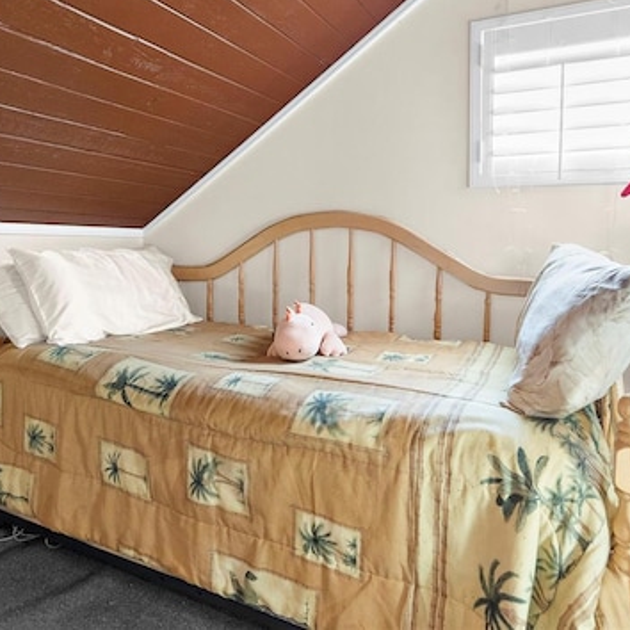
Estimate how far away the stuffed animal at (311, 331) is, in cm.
174.8
